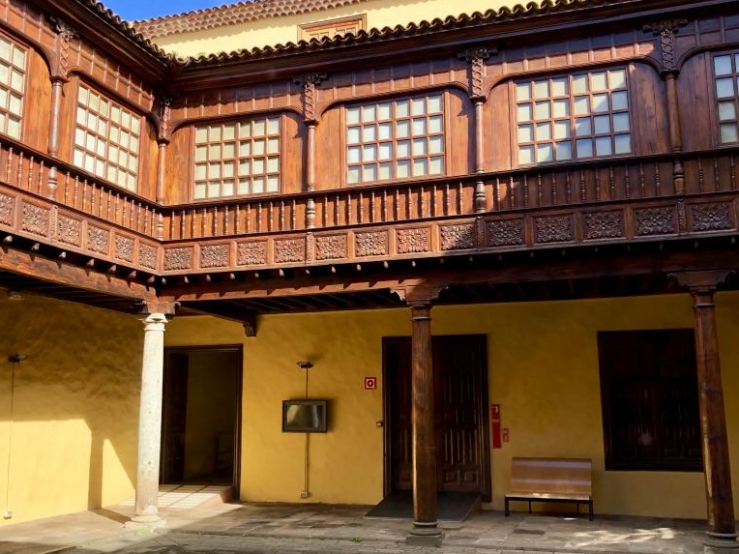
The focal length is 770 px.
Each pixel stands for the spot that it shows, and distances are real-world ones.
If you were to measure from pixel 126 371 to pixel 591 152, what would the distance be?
28.2 ft

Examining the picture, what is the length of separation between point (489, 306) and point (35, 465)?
7212 millimetres

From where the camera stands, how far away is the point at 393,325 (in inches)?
497

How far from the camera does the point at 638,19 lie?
30.1 ft

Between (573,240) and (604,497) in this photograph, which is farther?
(604,497)

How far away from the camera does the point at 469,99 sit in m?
9.78

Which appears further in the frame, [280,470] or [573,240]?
[280,470]

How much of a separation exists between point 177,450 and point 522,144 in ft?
29.6

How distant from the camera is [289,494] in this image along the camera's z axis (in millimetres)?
12812

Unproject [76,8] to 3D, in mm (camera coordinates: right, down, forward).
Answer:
(-3566, -3277, 9247)

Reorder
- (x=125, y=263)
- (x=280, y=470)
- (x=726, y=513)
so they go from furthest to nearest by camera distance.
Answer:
1. (x=280, y=470)
2. (x=125, y=263)
3. (x=726, y=513)

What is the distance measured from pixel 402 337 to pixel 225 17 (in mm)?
7764

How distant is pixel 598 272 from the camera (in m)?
8.94

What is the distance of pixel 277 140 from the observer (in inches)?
418

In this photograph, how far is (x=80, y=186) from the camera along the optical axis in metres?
9.25

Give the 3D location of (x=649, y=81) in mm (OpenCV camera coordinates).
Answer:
(3328, -2324, 9139)

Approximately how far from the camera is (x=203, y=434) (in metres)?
16.3

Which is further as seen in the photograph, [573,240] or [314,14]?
[314,14]

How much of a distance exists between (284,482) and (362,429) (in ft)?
5.40

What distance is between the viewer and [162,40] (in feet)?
53.1

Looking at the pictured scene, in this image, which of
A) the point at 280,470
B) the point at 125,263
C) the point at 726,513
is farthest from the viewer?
the point at 280,470

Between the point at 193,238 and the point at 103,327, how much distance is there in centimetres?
327

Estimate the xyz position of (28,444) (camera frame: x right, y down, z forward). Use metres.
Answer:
(-4.93, 2.42, 11.04)
